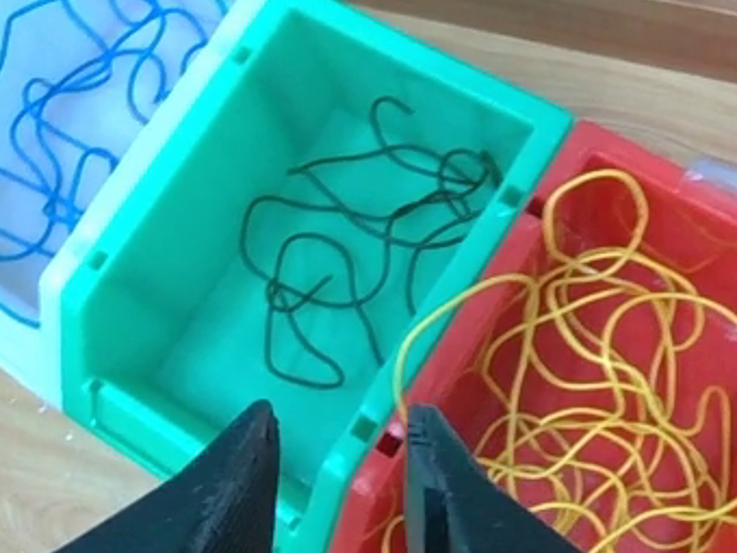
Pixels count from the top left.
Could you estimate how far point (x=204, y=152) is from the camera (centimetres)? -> 33.7 centimetres
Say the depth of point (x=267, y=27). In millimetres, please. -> 338 millimetres
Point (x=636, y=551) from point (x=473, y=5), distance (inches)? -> 8.9 inches
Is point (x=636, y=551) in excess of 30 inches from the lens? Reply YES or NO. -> NO
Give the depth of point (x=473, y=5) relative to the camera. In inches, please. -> 15.5 inches
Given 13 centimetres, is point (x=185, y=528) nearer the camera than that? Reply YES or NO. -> YES
